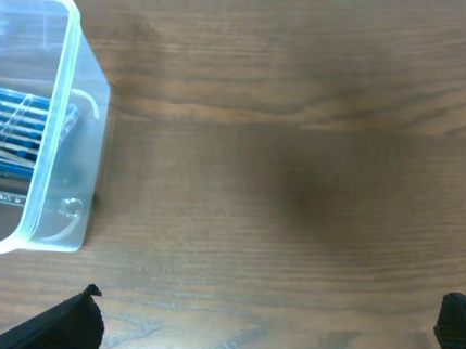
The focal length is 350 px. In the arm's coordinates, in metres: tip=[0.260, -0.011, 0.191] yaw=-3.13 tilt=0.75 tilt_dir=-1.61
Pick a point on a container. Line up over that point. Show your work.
Container: pixel (2, 43)
Spot straight below the gripper: (255, 314)
Error right in the picture ≈ -0.225 m
Error up in the picture ≈ 0.224 m
Picture right, in the arm's axes = (cos(yaw), sin(yaw)) = (cos(-3.13), sin(-3.13)) = (-1.000, -0.012)
Picture up, in the arm's axes = (-sin(yaw), cos(yaw)) = (0.012, -1.000)
Move = error right * picture right + error up * picture up = -0.225 * (-1.000, -0.012) + 0.224 * (0.012, -1.000) = (0.228, -0.221) m
Target = tip + move = (0.260, -0.011) + (0.228, -0.221) = (0.488, -0.232) m
Distance to move = sqrt(0.228^2 + (-0.221)^2) = 0.318 m
Lined up already (within 0.02 m)? 0.318 >= 0.02, so no
